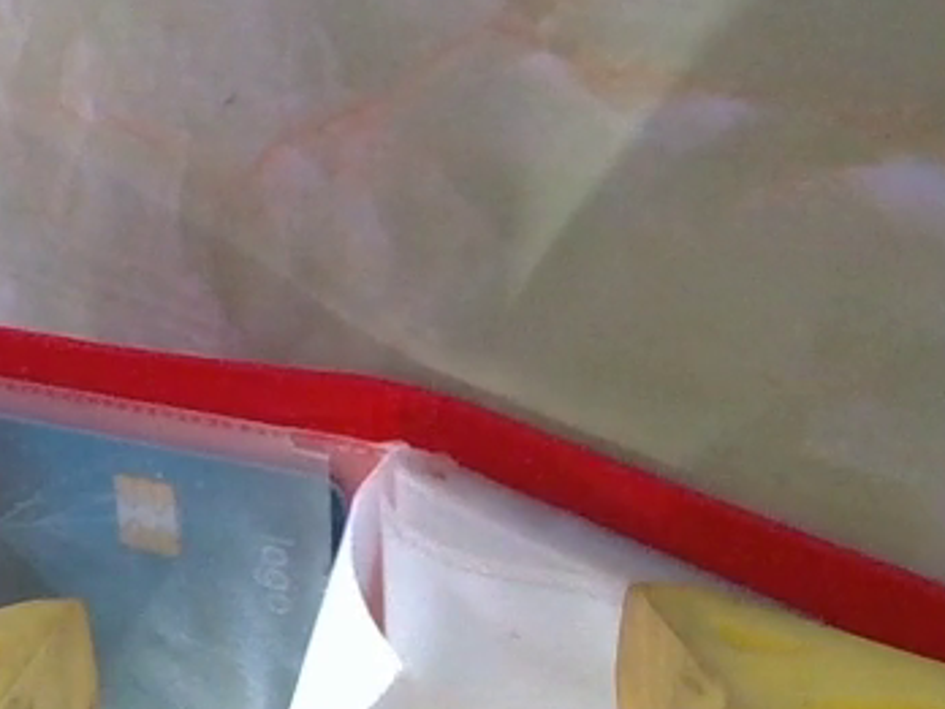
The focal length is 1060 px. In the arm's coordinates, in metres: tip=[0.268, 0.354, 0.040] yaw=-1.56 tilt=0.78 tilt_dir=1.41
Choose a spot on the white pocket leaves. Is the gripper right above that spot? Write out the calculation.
White pocket leaves: pixel (547, 691)
Spot straight below the gripper: (456, 571)
Gap right in the image ≈ 0.010 m
Gap up in the image ≈ -0.010 m
Image right, in the arm's axes = (cos(yaw), sin(yaw)) = (cos(-1.56), sin(-1.56)) = (0.011, -1.000)
Image up, in the arm's axes = (-sin(yaw), cos(yaw)) = (1.000, 0.011)
Move = gap right * image right + gap up * image up = 0.010 * (0.011, -1.000) + (-0.010) * (1.000, 0.011) = (-0.010, -0.010) m
New position = tip + move = (0.268, 0.354) + (-0.010, -0.010) = (0.258, 0.344) m
Distance to move = sqrt((-0.010)^2 + (-0.010)^2) = 0.014 m
Lined up (within 0.02 m)? 0.014 < 0.02, so yes
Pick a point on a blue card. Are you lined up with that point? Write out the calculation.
Blue card: pixel (139, 588)
Spot straight below the gripper: (456, 571)
Gap right in the image ≈ -0.045 m
Gap up in the image ≈ -0.022 m
Image right, in the arm's axes = (cos(yaw), sin(yaw)) = (cos(-1.56), sin(-1.56)) = (0.011, -1.000)
Image up, in the arm's axes = (-sin(yaw), cos(yaw)) = (1.000, 0.011)
Move = gap right * image right + gap up * image up = -0.045 * (0.011, -1.000) + (-0.022) * (1.000, 0.011) = (-0.022, 0.045) m
New position = tip + move = (0.268, 0.354) + (-0.022, 0.045) = (0.246, 0.399) m
Distance to move = sqrt((-0.022)^2 + 0.045^2) = 0.050 m
Lined up (within 0.02 m)? 0.050 >= 0.02, so no
